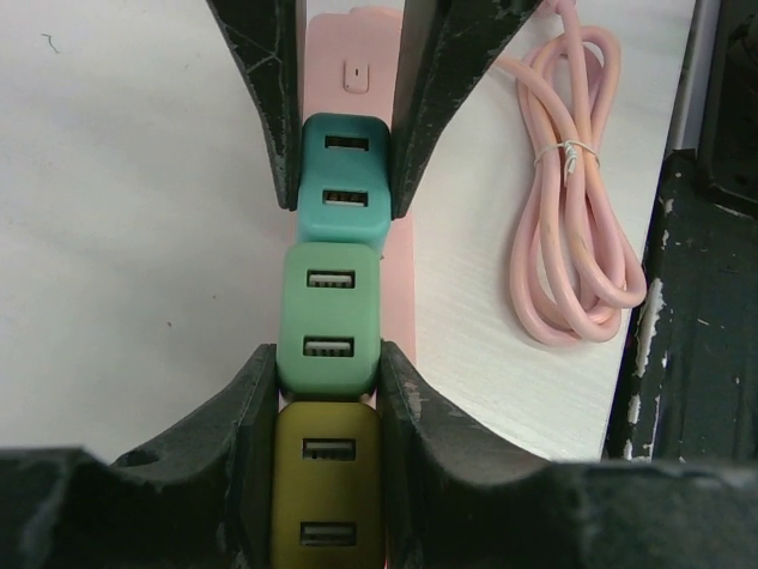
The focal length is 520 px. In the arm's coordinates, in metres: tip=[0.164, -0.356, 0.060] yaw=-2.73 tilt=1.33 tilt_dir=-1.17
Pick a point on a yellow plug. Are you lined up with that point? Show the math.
Yellow plug: at (327, 454)
Going straight down, the gripper lands at: (330, 354)
Offset right in the image ≈ -0.002 m
Offset up in the image ≈ -0.031 m
Image right, in the arm's axes = (cos(yaw), sin(yaw)) = (cos(-2.73), sin(-2.73)) = (-0.916, -0.400)
Image up, in the arm's axes = (-sin(yaw), cos(yaw)) = (0.400, -0.916)
Move = offset right × image right + offset up × image up = -0.002 × (-0.916, -0.400) + (-0.031) × (0.400, -0.916) = (-0.011, 0.029) m
Goal = tip + move = (0.164, -0.356) + (-0.011, 0.029) = (0.153, -0.327) m
Distance to move = √((-0.011)² + 0.029²) = 0.031 m
Lined up (within 0.02 m)? 0.031 ≥ 0.02, so no
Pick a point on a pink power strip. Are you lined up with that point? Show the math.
Pink power strip: at (352, 41)
Going straight down, the gripper lands at: (330, 354)
Offset right in the image ≈ 0.010 m
Offset up in the image ≈ 0.147 m
Image right, in the arm's axes = (cos(yaw), sin(yaw)) = (cos(-2.73), sin(-2.73)) = (-0.916, -0.400)
Image up, in the arm's axes = (-sin(yaw), cos(yaw)) = (0.400, -0.916)
Move = offset right × image right + offset up × image up = 0.010 × (-0.916, -0.400) + 0.147 × (0.400, -0.916) = (0.050, -0.139) m
Goal = tip + move = (0.164, -0.356) + (0.050, -0.139) = (0.214, -0.495) m
Distance to move = √(0.050² + (-0.139)²) = 0.148 m
Lined up (within 0.02 m)? 0.148 ≥ 0.02, so no
